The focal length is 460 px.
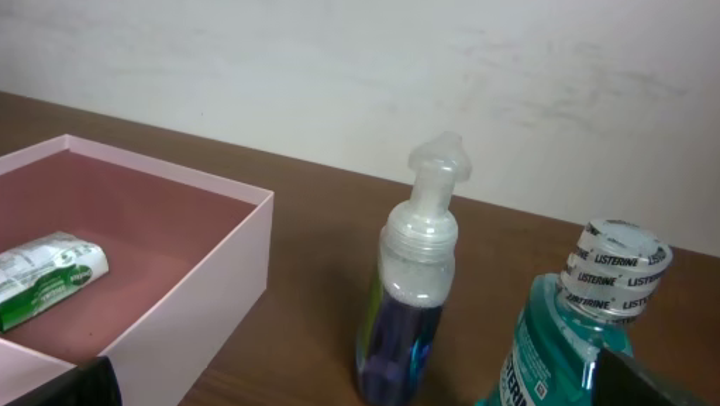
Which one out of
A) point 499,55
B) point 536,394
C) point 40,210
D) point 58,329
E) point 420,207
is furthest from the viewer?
point 499,55

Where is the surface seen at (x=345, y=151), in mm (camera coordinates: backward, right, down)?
(-632, -20, -70)

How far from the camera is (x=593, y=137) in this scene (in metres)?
0.563

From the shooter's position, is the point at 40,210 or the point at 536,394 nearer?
the point at 536,394

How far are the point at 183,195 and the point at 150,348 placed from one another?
0.167m

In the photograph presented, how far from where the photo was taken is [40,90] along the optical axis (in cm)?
68.7

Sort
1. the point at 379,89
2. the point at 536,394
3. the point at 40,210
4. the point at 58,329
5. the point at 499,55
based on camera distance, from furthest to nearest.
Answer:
the point at 379,89, the point at 499,55, the point at 40,210, the point at 58,329, the point at 536,394

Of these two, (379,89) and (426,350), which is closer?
(426,350)

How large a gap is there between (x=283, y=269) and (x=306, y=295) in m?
0.039

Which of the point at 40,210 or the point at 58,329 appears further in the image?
the point at 40,210

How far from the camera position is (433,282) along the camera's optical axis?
254 millimetres

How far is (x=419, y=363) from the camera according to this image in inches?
10.88

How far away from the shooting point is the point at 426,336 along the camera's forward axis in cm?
26.5

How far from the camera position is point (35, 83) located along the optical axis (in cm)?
68.2

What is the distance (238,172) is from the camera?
582 mm

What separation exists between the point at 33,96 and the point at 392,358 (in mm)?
727

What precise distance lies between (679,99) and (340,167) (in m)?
0.409

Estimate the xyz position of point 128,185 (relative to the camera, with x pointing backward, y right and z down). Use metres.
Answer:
(-0.373, -0.193, -0.015)

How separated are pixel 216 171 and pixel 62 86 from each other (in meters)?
0.319

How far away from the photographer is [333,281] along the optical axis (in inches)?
16.19

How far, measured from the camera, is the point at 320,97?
606 millimetres

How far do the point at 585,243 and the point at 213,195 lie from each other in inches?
10.35

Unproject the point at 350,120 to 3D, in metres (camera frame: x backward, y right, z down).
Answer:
(-0.611, -0.014, -0.109)
